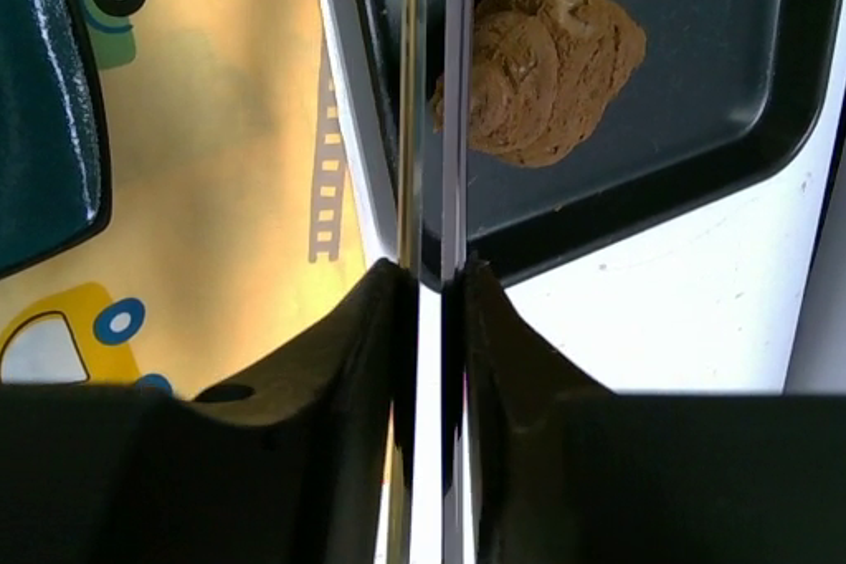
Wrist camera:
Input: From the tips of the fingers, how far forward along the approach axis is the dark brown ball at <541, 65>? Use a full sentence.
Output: To be level with the dark brown ball at <541, 65>, the gripper must still advance 80 millimetres.
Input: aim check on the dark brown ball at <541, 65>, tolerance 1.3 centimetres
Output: No.
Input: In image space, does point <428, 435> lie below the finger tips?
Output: Yes.
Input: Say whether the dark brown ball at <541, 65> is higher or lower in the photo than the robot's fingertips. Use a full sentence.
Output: In the photo, the dark brown ball at <541, 65> appears higher than the robot's fingertips.
